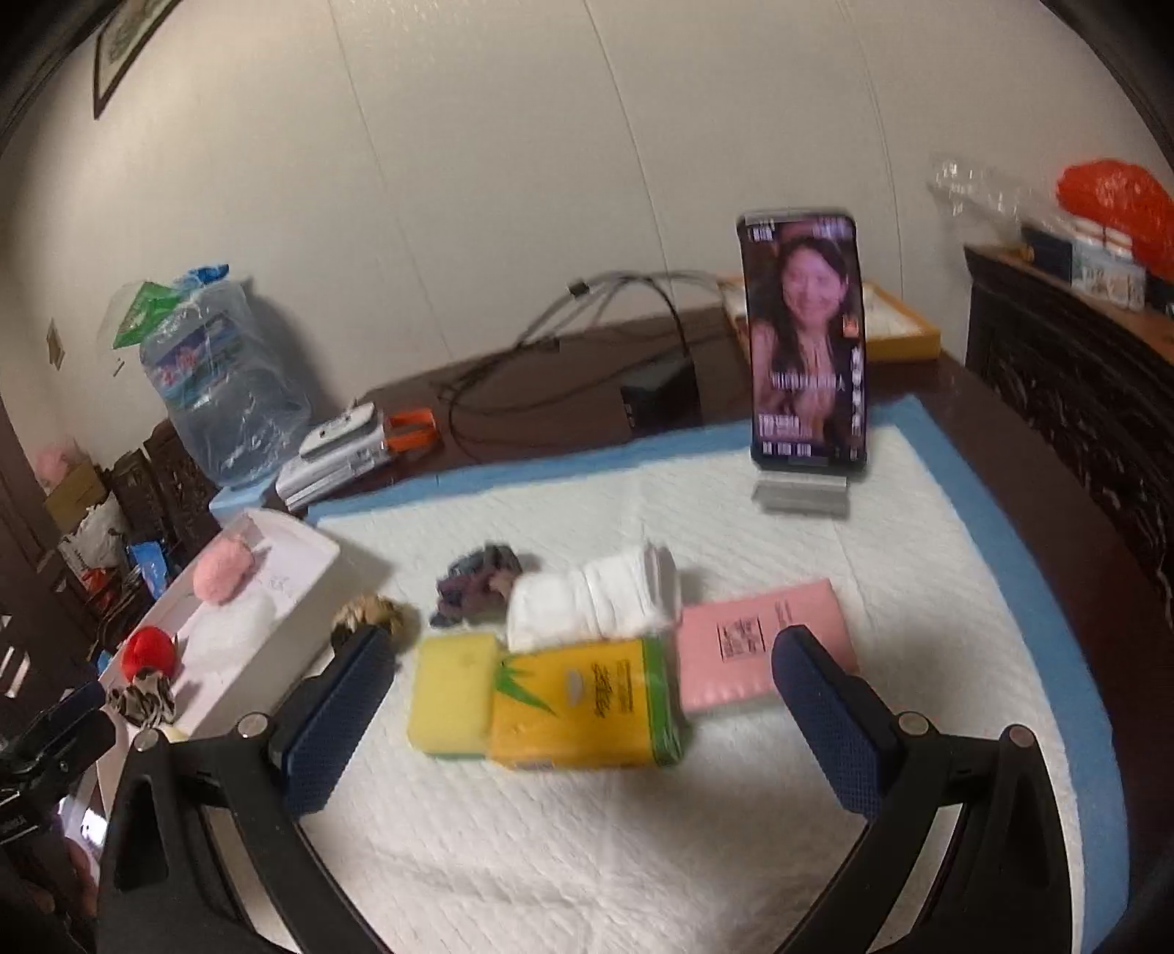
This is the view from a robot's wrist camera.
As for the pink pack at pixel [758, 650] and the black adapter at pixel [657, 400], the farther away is the black adapter.
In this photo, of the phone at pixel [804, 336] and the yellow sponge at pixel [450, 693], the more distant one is the phone.
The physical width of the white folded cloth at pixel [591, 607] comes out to 1.3in.
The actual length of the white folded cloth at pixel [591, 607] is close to 3.1in.
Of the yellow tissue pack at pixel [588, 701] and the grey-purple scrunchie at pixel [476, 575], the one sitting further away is the grey-purple scrunchie.
